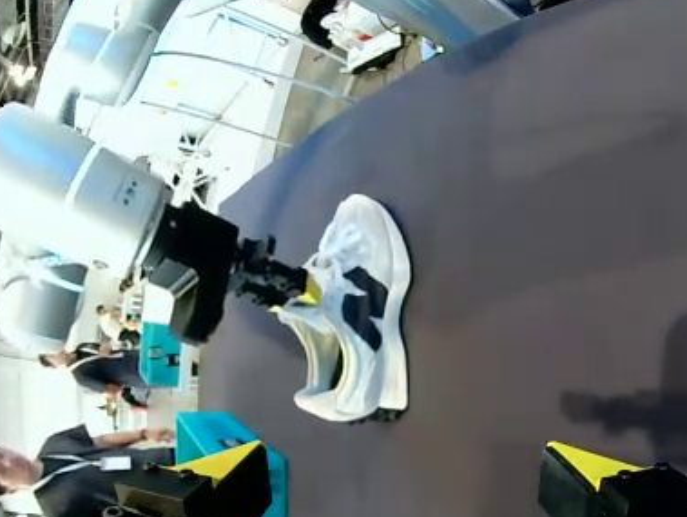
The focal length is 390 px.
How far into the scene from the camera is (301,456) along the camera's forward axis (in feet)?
1.931

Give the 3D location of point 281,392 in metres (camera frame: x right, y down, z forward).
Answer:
(-0.120, 0.244, 0.677)

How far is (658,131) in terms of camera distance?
242 mm

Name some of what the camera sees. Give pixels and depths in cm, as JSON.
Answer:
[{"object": "shoe", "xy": [354, 305], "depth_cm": 43.0}]

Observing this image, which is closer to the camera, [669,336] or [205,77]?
[669,336]

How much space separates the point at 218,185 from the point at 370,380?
3.867 meters

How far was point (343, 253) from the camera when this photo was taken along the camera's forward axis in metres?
0.455

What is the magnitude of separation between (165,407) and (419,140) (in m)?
5.781

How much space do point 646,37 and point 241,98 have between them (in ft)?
14.111

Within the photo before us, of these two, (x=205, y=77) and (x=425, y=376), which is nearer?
(x=425, y=376)

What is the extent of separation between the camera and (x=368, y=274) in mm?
453

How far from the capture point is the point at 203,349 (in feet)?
3.804

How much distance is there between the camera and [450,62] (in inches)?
19.21

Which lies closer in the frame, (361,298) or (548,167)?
(548,167)

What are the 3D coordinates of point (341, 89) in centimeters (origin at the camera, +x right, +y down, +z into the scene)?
(-4.7, -115.9, 246.5)

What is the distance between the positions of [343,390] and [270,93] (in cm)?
332.6

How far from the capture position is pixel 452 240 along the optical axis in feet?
1.378

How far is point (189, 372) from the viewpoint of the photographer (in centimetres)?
164.8
